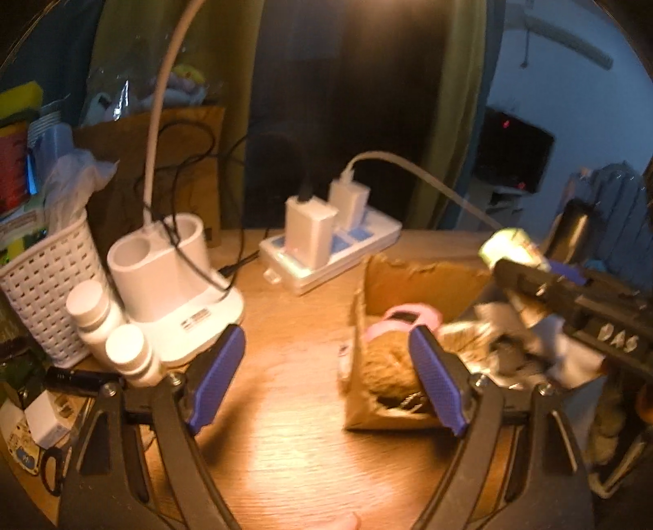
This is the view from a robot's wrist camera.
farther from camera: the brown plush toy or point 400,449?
point 400,449
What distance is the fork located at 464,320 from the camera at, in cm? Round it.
not in this picture
